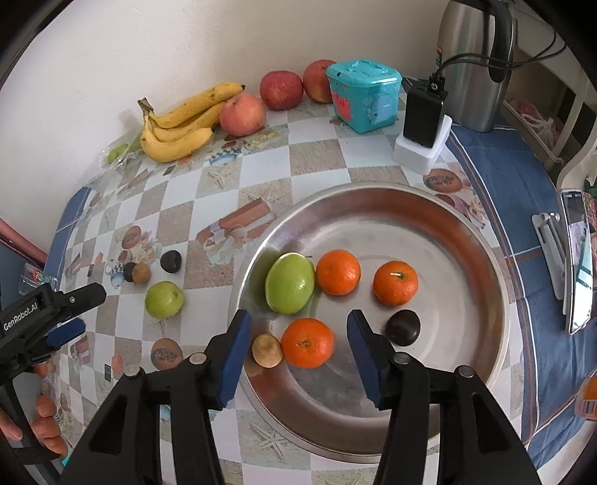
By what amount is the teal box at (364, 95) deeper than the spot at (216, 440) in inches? 2.0 in
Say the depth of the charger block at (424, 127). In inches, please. 7.2 in
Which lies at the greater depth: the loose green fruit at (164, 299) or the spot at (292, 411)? The loose green fruit at (164, 299)
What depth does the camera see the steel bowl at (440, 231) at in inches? 7.2 in
